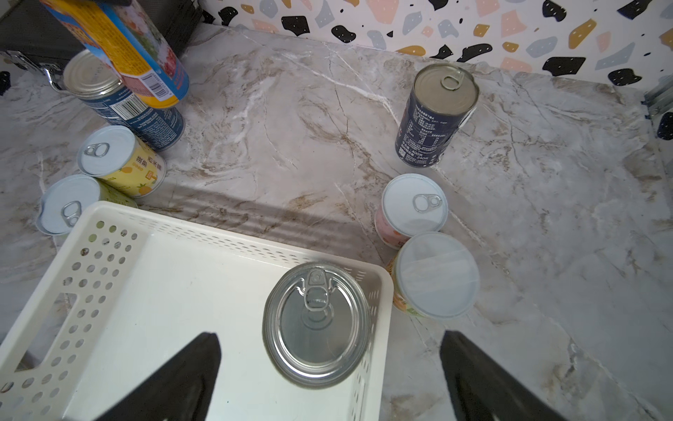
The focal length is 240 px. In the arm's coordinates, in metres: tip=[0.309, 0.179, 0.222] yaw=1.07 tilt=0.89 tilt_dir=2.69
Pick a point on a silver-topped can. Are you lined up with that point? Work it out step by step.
Silver-topped can: at (316, 328)
Where the gripper would land if lowered vertically: (340, 335)
Gap right in the picture ≈ -0.019 m
Gap up in the picture ≈ 0.004 m
Picture right, in the arm's axes = (cos(yaw), sin(yaw)) = (cos(1.07), sin(1.07)) = (0.480, 0.877)
Picture up, in the arm's axes = (-sin(yaw), cos(yaw)) = (-0.877, 0.480)
Move = gap right · picture right + gap up · picture up = -0.019 · (0.480, 0.877) + 0.004 · (-0.877, 0.480) = (-0.013, -0.015) m
Target = tip + move = (0.309, 0.179) + (-0.013, -0.015) = (0.296, 0.164) m
Distance to move = √((-0.013)² + (-0.015)²) = 0.01985 m
Lined up (within 0.02 m)? 0.01985 < 0.02, so yes
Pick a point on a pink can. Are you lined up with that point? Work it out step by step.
Pink can: at (412, 212)
Where the gripper would land if lowered vertically: (340, 335)
Gap right in the picture ≈ 0.081 m
Gap up in the picture ≈ 0.116 m
Picture right, in the arm's axes = (cos(yaw), sin(yaw)) = (cos(1.07), sin(1.07)) = (0.480, 0.877)
Picture up, in the arm's axes = (-sin(yaw), cos(yaw)) = (-0.877, 0.480)
Move = gap right · picture right + gap up · picture up = 0.081 · (0.480, 0.877) + 0.116 · (-0.877, 0.480) = (-0.063, 0.127) m
Target = tip + move = (0.309, 0.179) + (-0.063, 0.127) = (0.246, 0.306) m
Distance to move = √((-0.063)² + 0.127²) = 0.142 m
Lined up (within 0.02 m)? 0.142 ≥ 0.02, so no
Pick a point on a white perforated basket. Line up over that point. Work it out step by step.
White perforated basket: at (164, 278)
Where the gripper would land if lowered vertically: (340, 335)
Gap right in the picture ≈ -0.232 m
Gap up in the picture ≈ 0.057 m
Picture right, in the arm's axes = (cos(yaw), sin(yaw)) = (cos(1.07), sin(1.07)) = (0.480, 0.877)
Picture up, in the arm's axes = (-sin(yaw), cos(yaw)) = (-0.877, 0.480)
Move = gap right · picture right + gap up · picture up = -0.232 · (0.480, 0.877) + 0.057 · (-0.877, 0.480) = (-0.161, -0.176) m
Target = tip + move = (0.309, 0.179) + (-0.161, -0.176) = (0.148, 0.003) m
Distance to move = √((-0.161)² + (-0.176)²) = 0.239 m
Lined up before moving (within 0.02 m)? 0.239 ≥ 0.02, so no
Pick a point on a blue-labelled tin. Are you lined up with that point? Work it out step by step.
Blue-labelled tin: at (445, 89)
Where the gripper would land if lowered vertically: (340, 335)
Gap right in the picture ≈ 0.123 m
Gap up in the picture ≈ 0.237 m
Picture right, in the arm's axes = (cos(yaw), sin(yaw)) = (cos(1.07), sin(1.07)) = (0.480, 0.877)
Picture up, in the arm's axes = (-sin(yaw), cos(yaw)) = (-0.877, 0.480)
Move = gap right · picture right + gap up · picture up = 0.123 · (0.480, 0.877) + 0.237 · (-0.877, 0.480) = (-0.149, 0.222) m
Target = tip + move = (0.309, 0.179) + (-0.149, 0.222) = (0.160, 0.401) m
Distance to move = √((-0.149)² + 0.222²) = 0.267 m
Lined up (within 0.02 m)? 0.267 ≥ 0.02, so no
